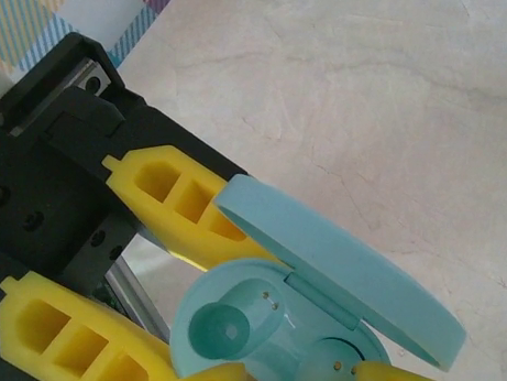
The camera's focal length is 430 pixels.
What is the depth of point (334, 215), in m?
0.40
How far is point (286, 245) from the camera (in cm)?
8.1
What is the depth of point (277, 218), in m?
0.08
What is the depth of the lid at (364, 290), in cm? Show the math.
Actual span: about 5.6 cm
Edge pixels: (221, 193), (457, 353)
Span in the image = sqrt((457 - 221)^2 + (353 - 193)^2) = 285 px
Depth = focal length * actual span / span in the image = 430 * 5.6 / 285 = 8.4 cm
